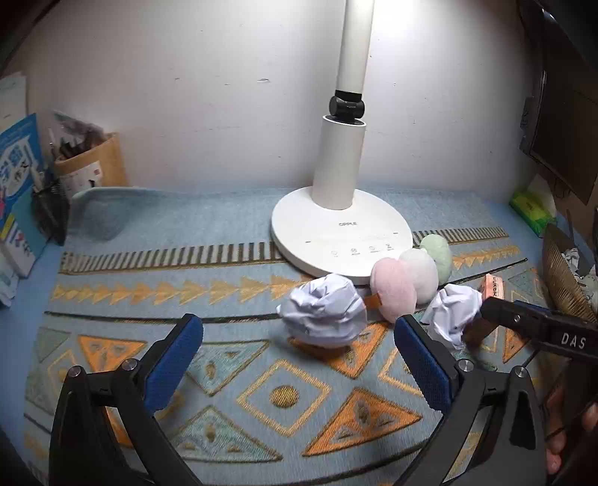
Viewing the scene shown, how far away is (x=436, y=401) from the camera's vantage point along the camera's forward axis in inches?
2.27

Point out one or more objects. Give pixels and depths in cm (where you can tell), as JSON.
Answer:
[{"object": "orange box", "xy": [492, 290]}, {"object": "crumpled paper ball", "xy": [323, 312], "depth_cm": 12.0}, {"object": "patterned mat", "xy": [157, 292], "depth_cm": 17.6}]

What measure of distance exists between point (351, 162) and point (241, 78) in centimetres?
15.9

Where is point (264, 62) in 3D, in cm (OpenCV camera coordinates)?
(-3.7, -21.0, 19.4)

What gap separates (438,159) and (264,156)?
0.913 ft

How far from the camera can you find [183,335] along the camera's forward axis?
0.283 ft

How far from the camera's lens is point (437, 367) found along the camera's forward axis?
0.064 m

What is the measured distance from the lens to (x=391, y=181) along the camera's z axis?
32.5 cm

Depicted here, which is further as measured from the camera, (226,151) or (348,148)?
(226,151)

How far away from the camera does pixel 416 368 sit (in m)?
0.078

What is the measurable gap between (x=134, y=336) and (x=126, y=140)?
0.239 m

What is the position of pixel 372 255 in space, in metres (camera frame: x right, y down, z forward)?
(0.070, 0.006, 0.205)

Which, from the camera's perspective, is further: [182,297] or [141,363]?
[182,297]

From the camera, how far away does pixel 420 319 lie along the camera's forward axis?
0.172 meters

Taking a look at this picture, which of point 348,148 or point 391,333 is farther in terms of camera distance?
point 348,148

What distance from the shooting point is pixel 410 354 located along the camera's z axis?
8.5cm

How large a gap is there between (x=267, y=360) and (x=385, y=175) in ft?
0.975

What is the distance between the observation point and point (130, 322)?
0.150 metres
